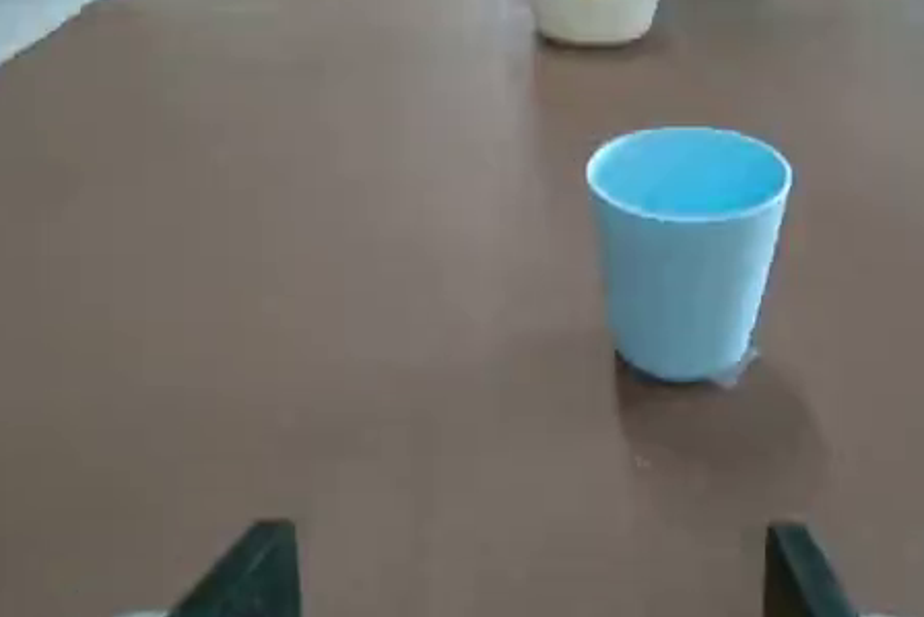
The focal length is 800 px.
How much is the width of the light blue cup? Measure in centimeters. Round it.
6 centimeters
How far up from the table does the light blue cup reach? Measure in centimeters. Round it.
9 centimeters
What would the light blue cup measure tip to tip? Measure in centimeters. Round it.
10 centimeters
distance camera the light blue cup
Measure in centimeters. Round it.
32 centimeters
